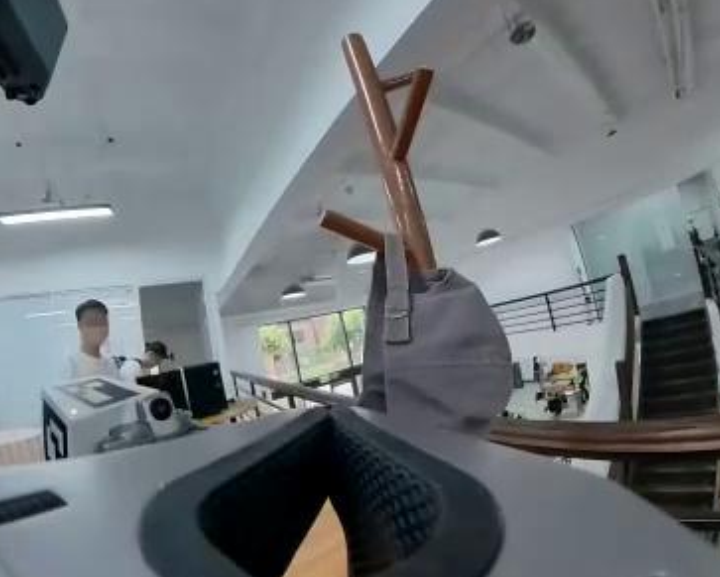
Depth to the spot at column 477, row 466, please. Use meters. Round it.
Estimated at 0.07m.
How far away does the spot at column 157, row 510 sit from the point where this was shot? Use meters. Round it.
Roughly 0.05m from the viewpoint.
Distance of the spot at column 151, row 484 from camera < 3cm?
no
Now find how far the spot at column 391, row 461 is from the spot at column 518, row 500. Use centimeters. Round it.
3cm
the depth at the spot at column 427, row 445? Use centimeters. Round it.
The camera is 8cm from the spot at column 427, row 445.
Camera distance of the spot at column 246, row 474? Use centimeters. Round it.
About 7cm from the camera.
